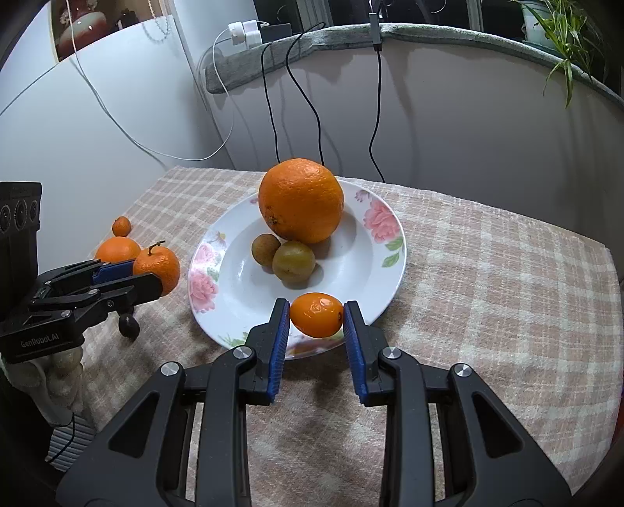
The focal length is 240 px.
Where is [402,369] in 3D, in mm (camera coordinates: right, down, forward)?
(30, 41, 69)

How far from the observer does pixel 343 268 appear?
0.633 feet

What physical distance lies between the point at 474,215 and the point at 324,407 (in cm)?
22.4

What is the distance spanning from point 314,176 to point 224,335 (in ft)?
0.424

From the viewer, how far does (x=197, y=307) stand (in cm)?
16.2

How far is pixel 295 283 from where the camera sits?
0.195 meters

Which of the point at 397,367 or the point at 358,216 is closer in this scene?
the point at 397,367

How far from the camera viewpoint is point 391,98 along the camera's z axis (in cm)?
33.0

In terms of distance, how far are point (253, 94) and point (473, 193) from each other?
1.623 feet

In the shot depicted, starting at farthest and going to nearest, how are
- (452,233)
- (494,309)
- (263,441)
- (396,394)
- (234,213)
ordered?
1. (234,213)
2. (452,233)
3. (494,309)
4. (263,441)
5. (396,394)

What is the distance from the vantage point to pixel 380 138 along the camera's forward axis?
0.399 m

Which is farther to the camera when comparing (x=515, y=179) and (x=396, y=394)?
(x=515, y=179)

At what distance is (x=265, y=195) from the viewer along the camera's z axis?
18.5 cm

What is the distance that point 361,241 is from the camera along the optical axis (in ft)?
0.646

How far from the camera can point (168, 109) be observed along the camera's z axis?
421 mm

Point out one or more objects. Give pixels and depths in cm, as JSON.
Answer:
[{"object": "small kumquat", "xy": [317, 314], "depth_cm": 11.3}, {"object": "dark round fruit", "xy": [129, 325], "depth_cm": 17.9}, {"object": "small mandarin", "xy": [121, 226], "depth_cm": 31.9}]

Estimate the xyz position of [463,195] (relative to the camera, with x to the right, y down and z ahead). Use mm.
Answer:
(289, -98, 392)

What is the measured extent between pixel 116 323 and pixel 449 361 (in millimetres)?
334
